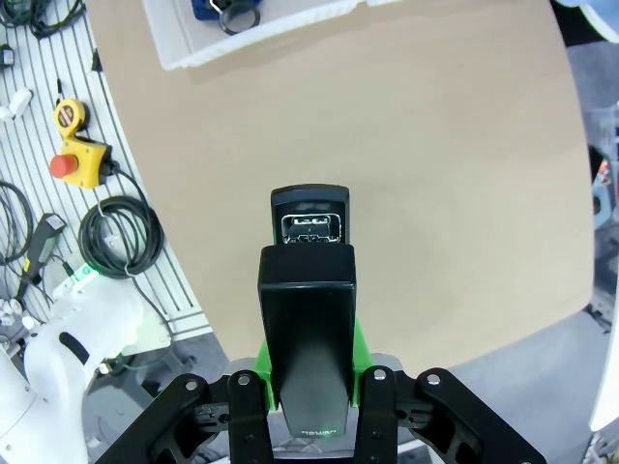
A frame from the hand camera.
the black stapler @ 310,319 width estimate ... 2.5 cm
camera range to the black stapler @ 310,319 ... 9.6 cm
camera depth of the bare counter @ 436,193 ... 40.7 cm
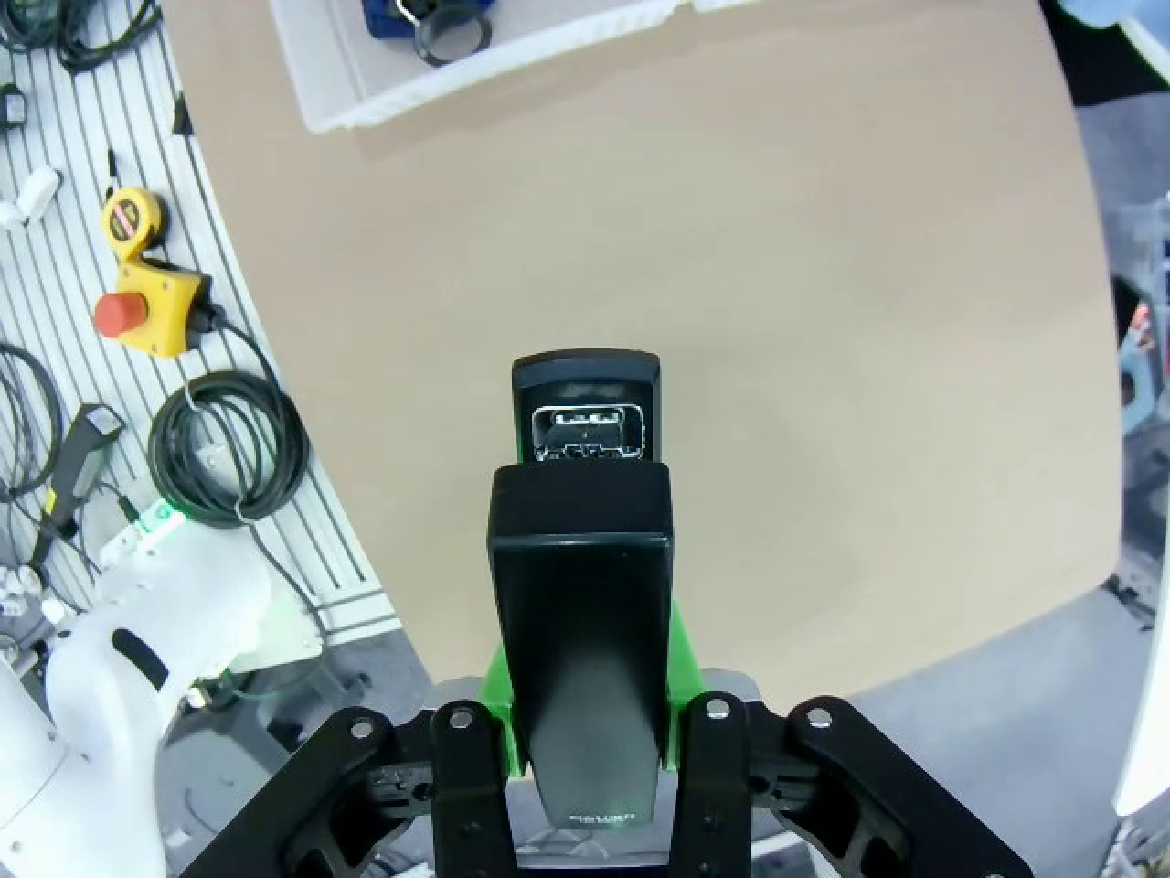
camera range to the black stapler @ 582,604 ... 9.7 cm
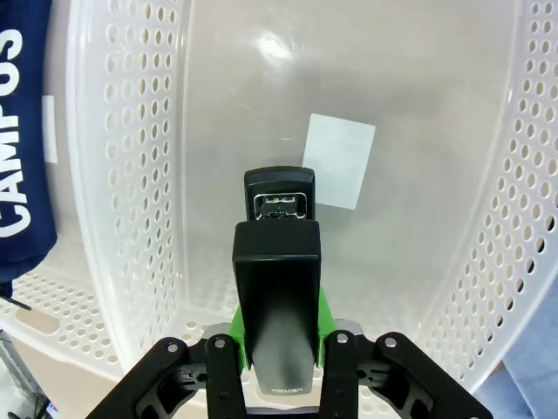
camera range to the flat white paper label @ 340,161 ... 17.0 cm
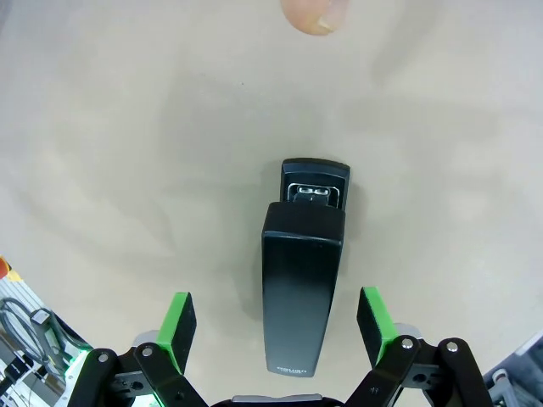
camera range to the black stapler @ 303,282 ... 11.0 cm
